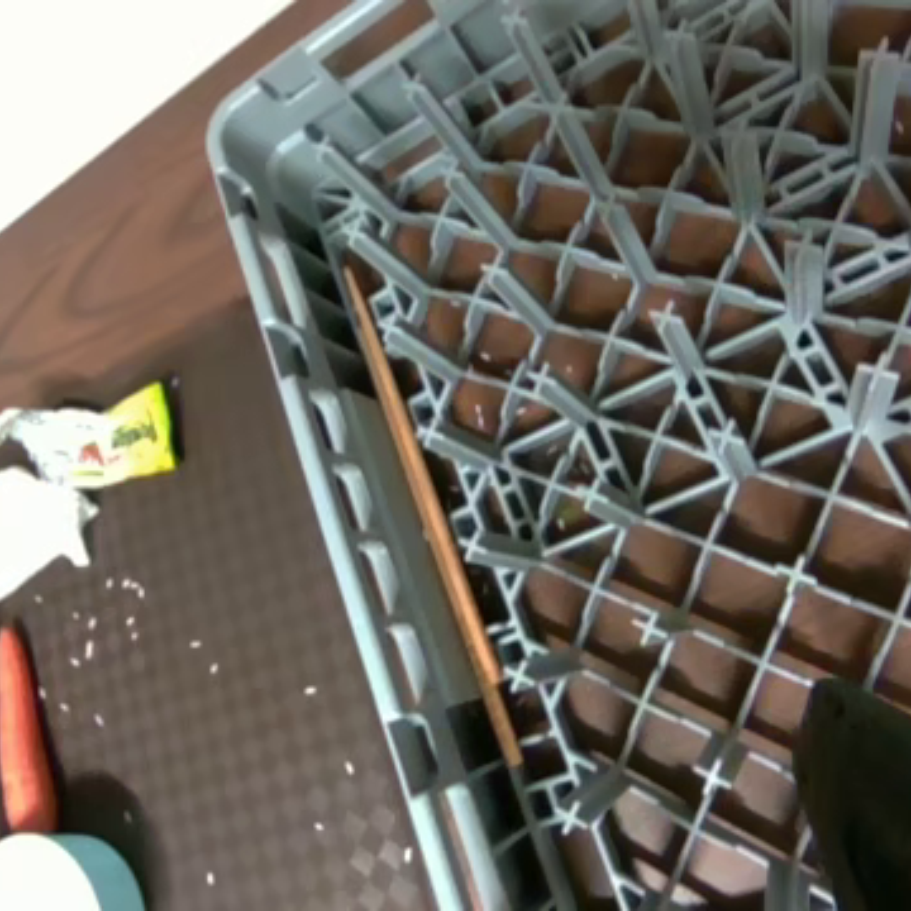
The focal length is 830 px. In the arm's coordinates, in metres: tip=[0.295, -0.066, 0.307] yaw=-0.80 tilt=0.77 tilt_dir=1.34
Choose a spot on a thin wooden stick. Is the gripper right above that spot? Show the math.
Thin wooden stick: at (441, 535)
Where the gripper would land: (703, 658)
Offset right in the image ≈ -0.118 m
Offset up in the image ≈ 0.057 m
Image right, in the arm's axes = (cos(yaw), sin(yaw)) = (cos(-0.80), sin(-0.80)) = (0.697, -0.717)
Image up, in the arm's axes = (-sin(yaw), cos(yaw)) = (0.717, 0.697)
Move = offset right · image right + offset up · image up = -0.118 · (0.697, -0.717) + 0.057 · (0.717, 0.697) = (-0.041, 0.124) m
New position = tip + move = (0.295, -0.066) + (-0.041, 0.124) = (0.254, 0.058) m
Distance to move = √((-0.041)² + 0.124²) = 0.131 m
Lined up (within 0.02 m)? 0.131 ≥ 0.02, so no
